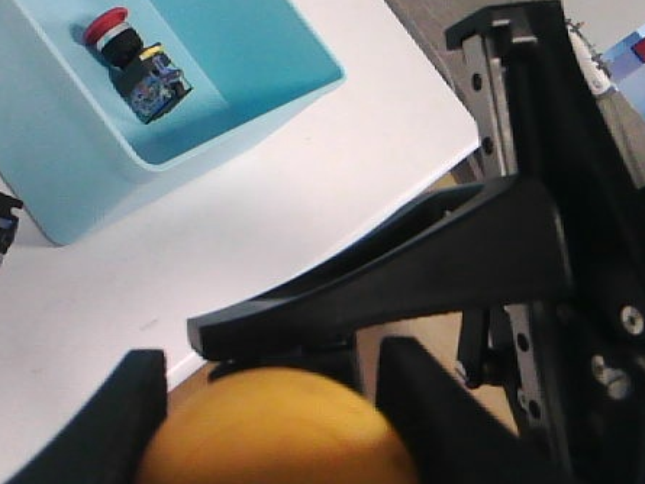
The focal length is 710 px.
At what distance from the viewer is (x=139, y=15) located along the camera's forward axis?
0.556 m

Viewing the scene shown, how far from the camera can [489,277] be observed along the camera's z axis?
0.141 m

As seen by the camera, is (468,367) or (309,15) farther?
(309,15)

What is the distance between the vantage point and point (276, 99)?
558mm

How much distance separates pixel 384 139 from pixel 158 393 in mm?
643

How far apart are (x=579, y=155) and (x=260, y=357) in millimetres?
79

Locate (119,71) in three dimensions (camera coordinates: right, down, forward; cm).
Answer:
(-14.8, -12.4, 50.5)

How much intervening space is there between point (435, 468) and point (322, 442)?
0.52 inches

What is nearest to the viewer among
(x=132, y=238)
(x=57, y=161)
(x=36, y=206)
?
(x=57, y=161)

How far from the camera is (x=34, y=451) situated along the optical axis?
34.7 centimetres

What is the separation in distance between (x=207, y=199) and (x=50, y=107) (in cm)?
17.2

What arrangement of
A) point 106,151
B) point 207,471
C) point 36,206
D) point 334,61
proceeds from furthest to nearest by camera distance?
point 334,61 > point 36,206 > point 106,151 > point 207,471

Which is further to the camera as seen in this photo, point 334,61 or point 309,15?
point 309,15

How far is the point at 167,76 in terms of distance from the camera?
0.488m

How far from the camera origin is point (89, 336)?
39.5cm

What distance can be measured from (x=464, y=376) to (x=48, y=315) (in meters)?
0.256

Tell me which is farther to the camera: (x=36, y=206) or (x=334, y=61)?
(x=334, y=61)

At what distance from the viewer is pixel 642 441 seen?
5.97 inches

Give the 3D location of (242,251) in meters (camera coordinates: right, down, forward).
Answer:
(-0.057, 0.007, 0.511)

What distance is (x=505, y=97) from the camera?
15.8cm

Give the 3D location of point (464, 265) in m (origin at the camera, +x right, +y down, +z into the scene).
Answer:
(0.027, 0.004, 0.140)

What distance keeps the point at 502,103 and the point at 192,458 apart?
0.351 ft

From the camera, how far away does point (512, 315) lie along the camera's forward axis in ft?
0.571
